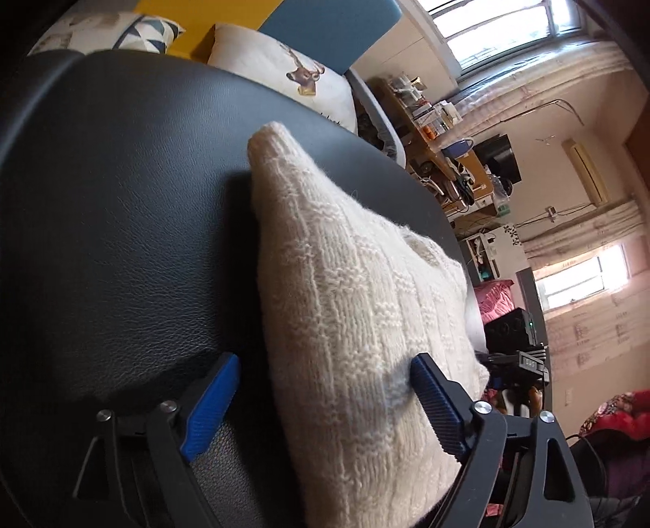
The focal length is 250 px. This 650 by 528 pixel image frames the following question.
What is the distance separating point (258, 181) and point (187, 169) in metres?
0.055

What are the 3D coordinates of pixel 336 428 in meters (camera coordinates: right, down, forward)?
(0.006, 0.063, 0.100)

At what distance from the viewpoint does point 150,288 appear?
0.356 feet

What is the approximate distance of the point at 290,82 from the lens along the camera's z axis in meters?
0.459

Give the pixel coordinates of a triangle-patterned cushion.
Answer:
(134,29)

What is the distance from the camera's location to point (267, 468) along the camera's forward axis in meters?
0.117

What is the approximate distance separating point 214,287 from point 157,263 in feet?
0.122

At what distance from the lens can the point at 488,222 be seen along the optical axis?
2322 millimetres

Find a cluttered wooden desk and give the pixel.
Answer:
(442, 134)

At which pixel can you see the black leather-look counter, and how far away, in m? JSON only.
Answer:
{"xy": [121, 202], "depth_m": 0.105}

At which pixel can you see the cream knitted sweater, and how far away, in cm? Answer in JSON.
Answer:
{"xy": [358, 325], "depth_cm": 11.2}

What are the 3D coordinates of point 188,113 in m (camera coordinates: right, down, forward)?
(-0.114, -0.146, 0.152)

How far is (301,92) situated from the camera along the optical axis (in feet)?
1.608

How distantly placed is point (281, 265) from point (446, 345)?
116 millimetres

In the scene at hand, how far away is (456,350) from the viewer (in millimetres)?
155

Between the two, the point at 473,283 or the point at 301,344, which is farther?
the point at 473,283

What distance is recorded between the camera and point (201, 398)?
0.256ft

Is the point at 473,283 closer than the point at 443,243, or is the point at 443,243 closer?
the point at 443,243

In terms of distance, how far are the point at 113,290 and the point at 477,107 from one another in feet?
5.578

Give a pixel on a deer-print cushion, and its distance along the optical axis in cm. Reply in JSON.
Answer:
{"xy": [293, 73], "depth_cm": 45.4}

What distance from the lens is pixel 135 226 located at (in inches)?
4.30

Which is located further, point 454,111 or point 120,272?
point 454,111
